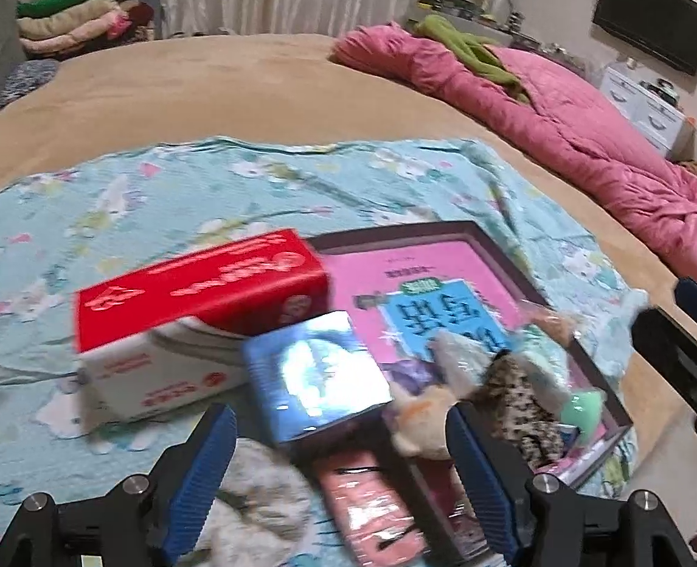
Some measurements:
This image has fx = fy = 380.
Input: What's the length of the vector from the crumpled white cloth seen at column 250, row 507 to the point at column 494, row 478?
Output: 170mm.
Input: Estimate the real-world distance between the Hello Kitty sheet seen at column 44, row 263 and the blue box seen at column 314, row 379.
Output: 344mm.
Input: Quick one: depth of the pink packet seen at column 378, row 513?
Output: 205mm.
Input: The point at column 527, row 280 or the crumpled white cloth seen at column 250, row 507, which one's closer?
Output: The crumpled white cloth seen at column 250, row 507.
